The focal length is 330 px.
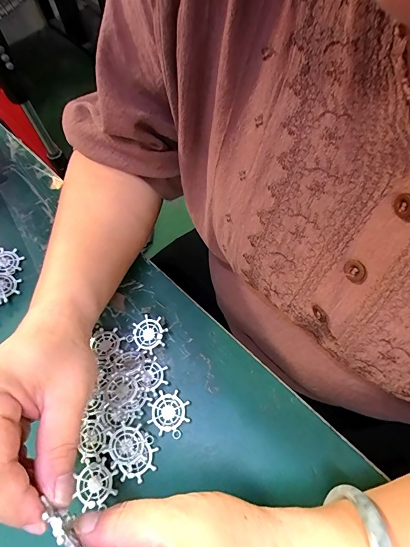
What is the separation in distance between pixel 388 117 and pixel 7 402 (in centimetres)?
23.3

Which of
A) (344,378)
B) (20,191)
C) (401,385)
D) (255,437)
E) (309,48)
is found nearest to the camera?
(309,48)

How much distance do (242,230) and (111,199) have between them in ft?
0.384

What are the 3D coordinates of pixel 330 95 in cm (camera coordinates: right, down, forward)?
(6.5, -9.2, 16.9)

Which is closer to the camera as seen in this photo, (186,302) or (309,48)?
(309,48)

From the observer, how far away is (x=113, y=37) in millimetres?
232

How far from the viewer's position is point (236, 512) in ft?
0.529

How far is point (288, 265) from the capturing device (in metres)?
0.221

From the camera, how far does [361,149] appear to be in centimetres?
17.3

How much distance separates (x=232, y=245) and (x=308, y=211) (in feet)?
0.226

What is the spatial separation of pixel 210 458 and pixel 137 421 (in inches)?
2.40

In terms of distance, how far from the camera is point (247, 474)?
0.760ft

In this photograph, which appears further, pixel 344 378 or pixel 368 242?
pixel 344 378

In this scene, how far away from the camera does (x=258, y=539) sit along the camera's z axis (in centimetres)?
15.3

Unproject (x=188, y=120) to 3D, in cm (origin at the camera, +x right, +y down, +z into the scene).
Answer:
(-1.1, -10.6, 22.7)

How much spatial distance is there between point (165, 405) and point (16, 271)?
19.4cm

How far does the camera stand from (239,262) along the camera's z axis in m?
0.259

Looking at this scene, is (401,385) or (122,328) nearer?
(401,385)

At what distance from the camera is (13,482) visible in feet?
0.486

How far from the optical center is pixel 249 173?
21.2 cm

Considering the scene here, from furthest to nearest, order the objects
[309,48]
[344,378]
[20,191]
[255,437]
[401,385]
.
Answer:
[20,191], [344,378], [255,437], [401,385], [309,48]

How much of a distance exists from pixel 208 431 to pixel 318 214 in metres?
0.176

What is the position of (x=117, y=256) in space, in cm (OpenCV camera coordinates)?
(-7.1, -1.4, 26.6)
